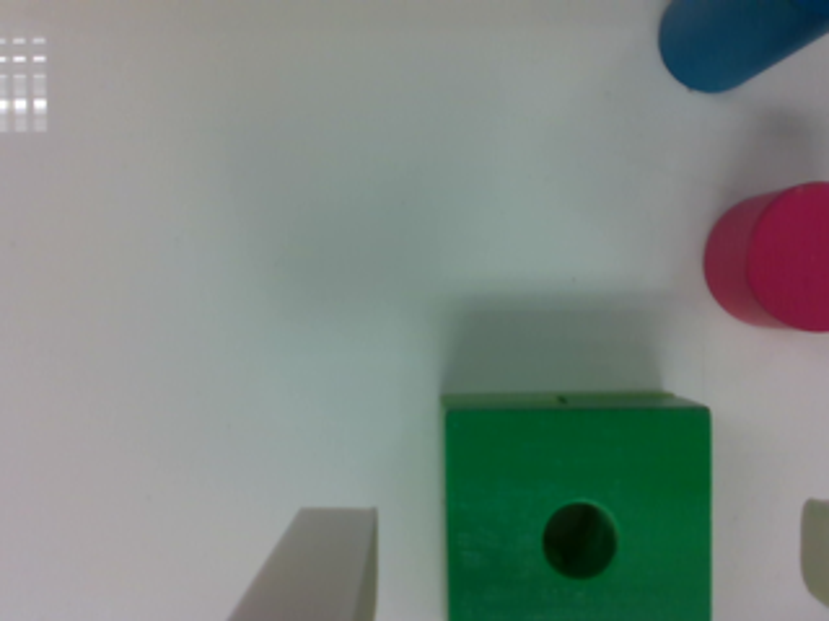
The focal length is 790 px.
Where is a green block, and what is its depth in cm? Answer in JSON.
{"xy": [579, 492], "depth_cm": 18.2}
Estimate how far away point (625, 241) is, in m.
0.208
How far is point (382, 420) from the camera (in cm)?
20.9
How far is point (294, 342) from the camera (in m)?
0.207
